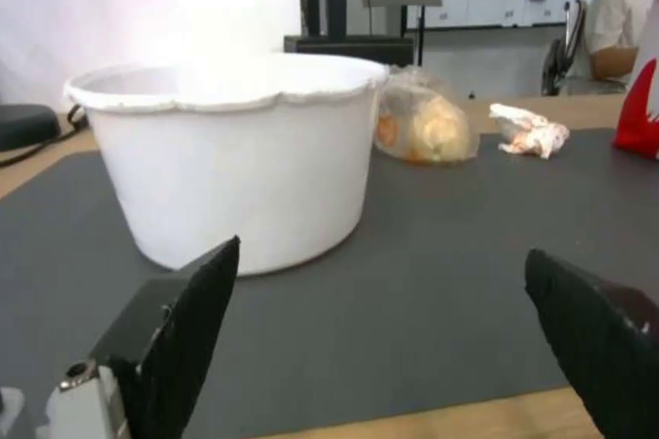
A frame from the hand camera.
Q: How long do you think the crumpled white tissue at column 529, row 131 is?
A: 0.080 m
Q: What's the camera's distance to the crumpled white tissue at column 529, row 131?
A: 0.478 m
